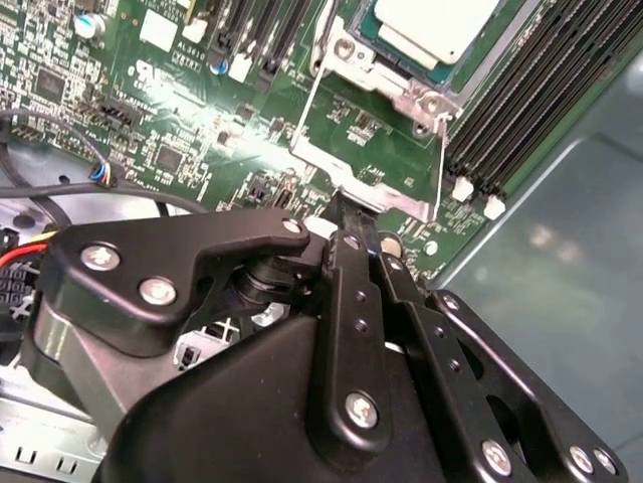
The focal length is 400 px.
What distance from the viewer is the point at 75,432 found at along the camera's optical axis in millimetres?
181

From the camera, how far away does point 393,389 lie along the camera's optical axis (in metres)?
0.081

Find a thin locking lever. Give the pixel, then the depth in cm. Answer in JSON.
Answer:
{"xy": [306, 100], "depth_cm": 18.2}

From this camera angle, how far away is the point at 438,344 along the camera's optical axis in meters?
0.090

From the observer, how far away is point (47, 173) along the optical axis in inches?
8.39

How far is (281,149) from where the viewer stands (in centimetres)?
19.4

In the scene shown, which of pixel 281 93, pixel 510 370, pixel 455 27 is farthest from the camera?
pixel 281 93

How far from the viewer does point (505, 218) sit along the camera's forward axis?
20.8 centimetres

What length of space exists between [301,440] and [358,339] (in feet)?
0.078

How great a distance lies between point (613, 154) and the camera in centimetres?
16.5

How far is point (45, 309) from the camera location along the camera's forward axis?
0.068 metres

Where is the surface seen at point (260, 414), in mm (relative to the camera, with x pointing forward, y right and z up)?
(62, -9, -27)

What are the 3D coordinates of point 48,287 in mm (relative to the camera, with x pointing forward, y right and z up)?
(67, -46, -8)

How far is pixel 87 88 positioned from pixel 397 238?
167mm

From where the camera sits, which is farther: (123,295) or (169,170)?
(169,170)

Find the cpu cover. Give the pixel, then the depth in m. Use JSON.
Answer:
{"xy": [399, 96], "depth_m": 0.177}

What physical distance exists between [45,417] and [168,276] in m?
0.156

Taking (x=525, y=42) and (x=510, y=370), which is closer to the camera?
(x=510, y=370)

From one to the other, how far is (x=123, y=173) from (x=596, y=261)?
21.7cm
